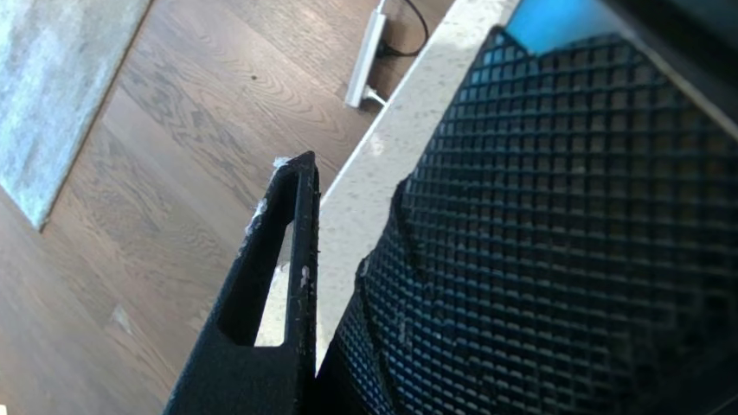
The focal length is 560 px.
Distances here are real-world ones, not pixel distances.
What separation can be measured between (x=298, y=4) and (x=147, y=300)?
98.2 centimetres

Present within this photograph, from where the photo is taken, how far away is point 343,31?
1.336 metres

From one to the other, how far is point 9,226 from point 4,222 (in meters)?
0.036

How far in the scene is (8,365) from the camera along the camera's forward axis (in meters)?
1.982

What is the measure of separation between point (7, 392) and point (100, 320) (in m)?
0.631

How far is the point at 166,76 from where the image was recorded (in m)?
1.583

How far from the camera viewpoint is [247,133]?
1473mm

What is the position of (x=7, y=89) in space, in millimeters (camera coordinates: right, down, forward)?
(-1315, -430, 1912)

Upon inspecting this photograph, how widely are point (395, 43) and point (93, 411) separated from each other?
1.533 meters

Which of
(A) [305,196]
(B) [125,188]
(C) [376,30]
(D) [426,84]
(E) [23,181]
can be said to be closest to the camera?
(A) [305,196]

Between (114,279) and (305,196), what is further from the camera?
(114,279)

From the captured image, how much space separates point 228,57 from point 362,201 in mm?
1244

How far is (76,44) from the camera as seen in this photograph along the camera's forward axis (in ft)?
5.714

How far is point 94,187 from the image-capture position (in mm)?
1736

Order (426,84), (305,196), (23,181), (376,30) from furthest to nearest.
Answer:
(23,181), (376,30), (426,84), (305,196)

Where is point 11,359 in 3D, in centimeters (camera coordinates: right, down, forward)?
(-132.8, 56.3, 197.5)

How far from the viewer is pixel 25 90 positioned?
73.40 inches

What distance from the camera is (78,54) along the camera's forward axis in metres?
1.740

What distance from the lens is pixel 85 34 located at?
172.4 cm

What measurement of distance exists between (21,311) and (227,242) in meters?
1.008

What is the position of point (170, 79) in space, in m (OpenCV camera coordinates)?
(-0.582, -0.377, 1.577)

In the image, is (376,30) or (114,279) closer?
(376,30)

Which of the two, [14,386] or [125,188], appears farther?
[14,386]
